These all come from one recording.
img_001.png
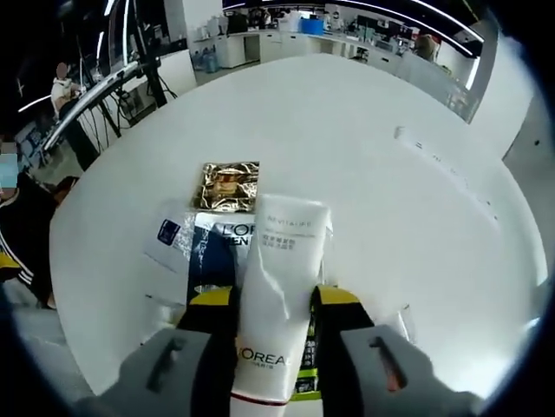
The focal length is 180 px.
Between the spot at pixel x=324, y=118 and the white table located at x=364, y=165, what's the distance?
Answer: ~105 mm
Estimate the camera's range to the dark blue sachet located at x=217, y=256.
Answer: ~137 mm
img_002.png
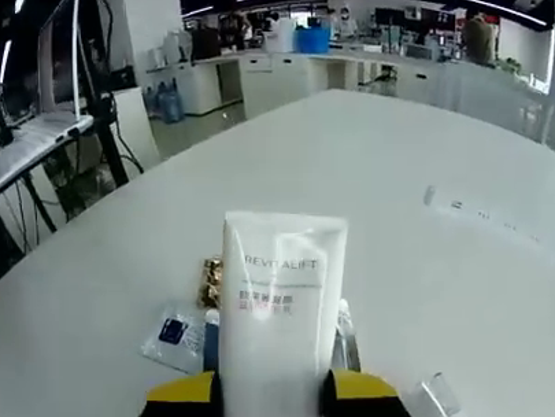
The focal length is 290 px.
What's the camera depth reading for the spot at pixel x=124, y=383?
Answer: ~173 mm
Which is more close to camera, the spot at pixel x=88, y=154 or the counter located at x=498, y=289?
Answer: The counter located at x=498, y=289
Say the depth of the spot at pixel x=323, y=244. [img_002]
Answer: ~96 mm
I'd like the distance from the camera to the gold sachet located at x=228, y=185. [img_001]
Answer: ~176 mm
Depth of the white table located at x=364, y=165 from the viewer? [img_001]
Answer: ~192 mm
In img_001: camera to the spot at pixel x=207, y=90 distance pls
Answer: ~329 mm
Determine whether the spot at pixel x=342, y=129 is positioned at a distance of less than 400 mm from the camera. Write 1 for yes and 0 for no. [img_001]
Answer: 1
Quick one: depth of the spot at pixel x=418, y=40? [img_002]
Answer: ~3256 mm
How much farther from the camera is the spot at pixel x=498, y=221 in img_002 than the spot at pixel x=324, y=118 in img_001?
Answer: 57 mm
